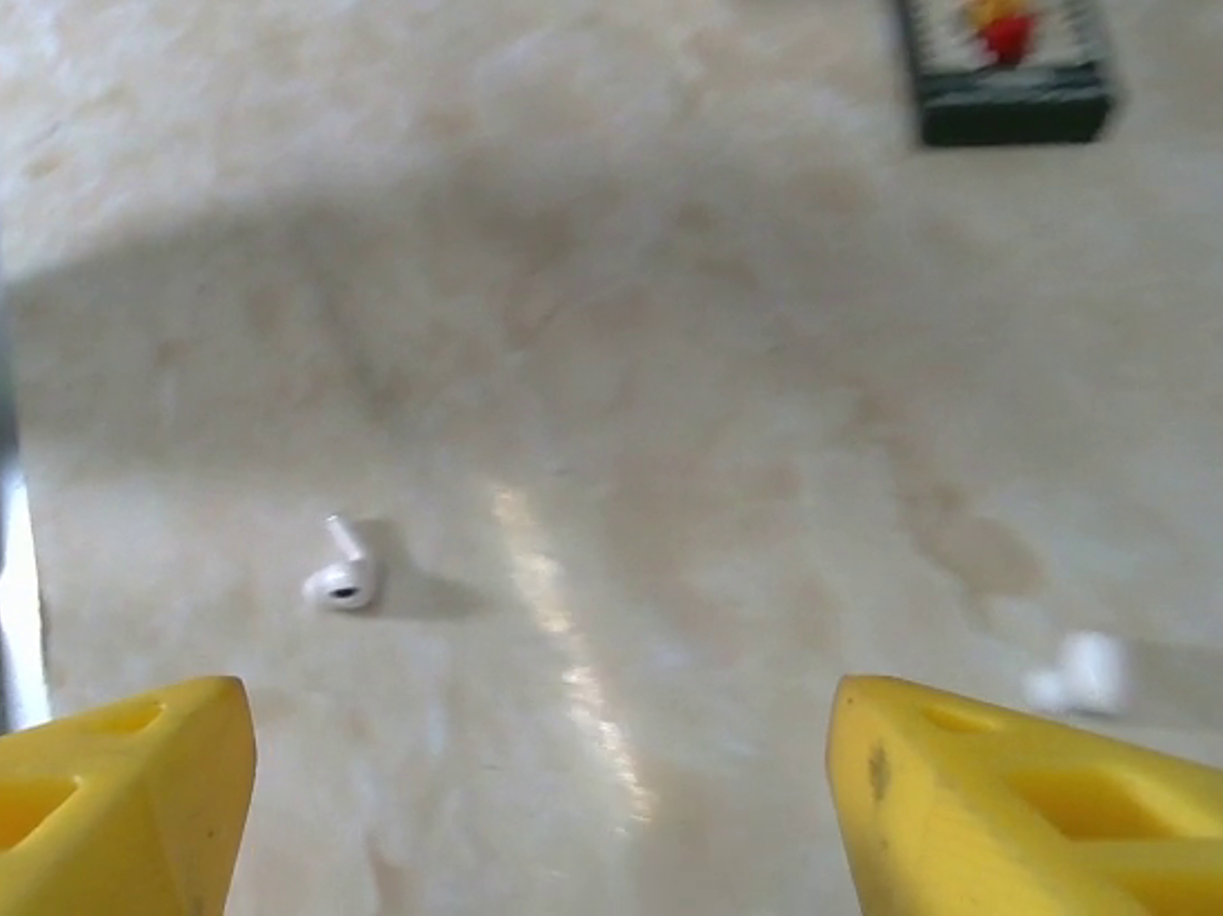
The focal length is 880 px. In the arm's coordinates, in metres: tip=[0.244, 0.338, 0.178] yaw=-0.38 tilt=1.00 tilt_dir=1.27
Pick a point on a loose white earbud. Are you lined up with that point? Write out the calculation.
Loose white earbud: at (341, 576)
Where the gripper would land if lowered vertically: (615, 838)
Error right in the image ≈ -0.078 m
Error up in the image ≈ 0.071 m
Image right, in the arm's axes = (cos(yaw), sin(yaw)) = (cos(-0.38), sin(-0.38)) = (0.929, -0.371)
Image up, in the arm's axes = (-sin(yaw), cos(yaw)) = (0.371, 0.929)
Move = error right × image right + error up × image up = -0.078 × (0.929, -0.371) + 0.071 × (0.371, 0.929) = (-0.046, 0.095) m
Goal = tip + move = (0.244, 0.338) + (-0.046, 0.095) = (0.198, 0.433) m
Length of the move = √((-0.046)² + 0.095²) = 0.106 m
Lined up (within 0.02 m)? 0.106 ≥ 0.02, so no
